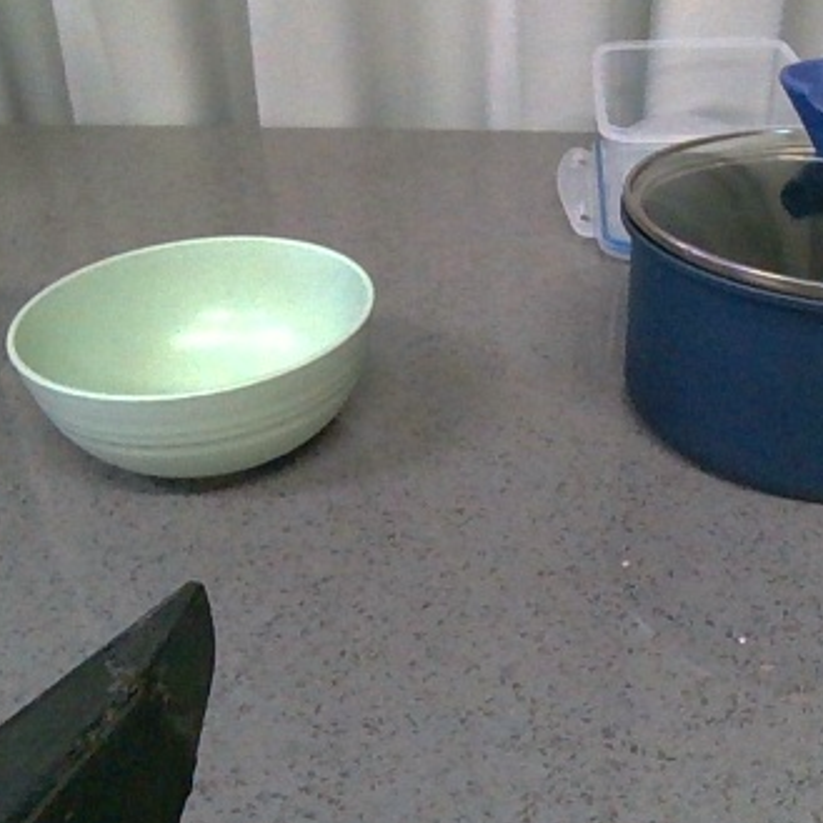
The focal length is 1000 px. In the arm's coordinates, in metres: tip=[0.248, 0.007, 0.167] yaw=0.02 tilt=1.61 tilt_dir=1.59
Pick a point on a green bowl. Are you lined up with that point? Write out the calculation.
Green bowl: at (188, 361)
Where the gripper would land, going straight down: below the picture
Offset right in the picture ≈ -0.154 m
Offset up in the picture ≈ 0.300 m
Picture right, in the arm's axes = (cos(yaw), sin(yaw)) = (cos(0.02), sin(0.02)) = (1.000, 0.020)
Picture up, in the arm's axes = (-sin(yaw), cos(yaw)) = (-0.020, 1.000)
Move = offset right × picture right + offset up × picture up = -0.154 × (1.000, 0.020) + 0.300 × (-0.020, 1.000) = (-0.160, 0.297) m
Goal = tip + move = (0.248, 0.007) + (-0.160, 0.297) = (0.088, 0.304) m
Length of the move = √((-0.160)² + 0.297²) = 0.337 m
Lined up (within 0.02 m)? 0.337 ≥ 0.02, so no
